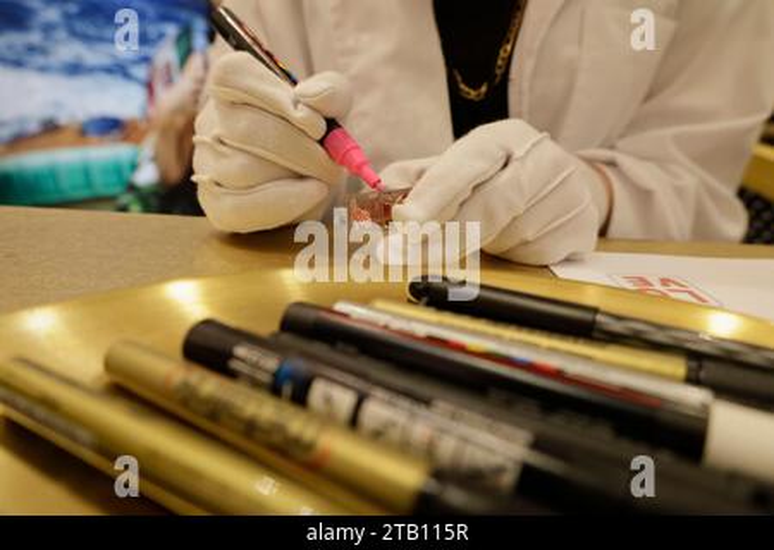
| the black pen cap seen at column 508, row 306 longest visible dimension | 61 millimetres |
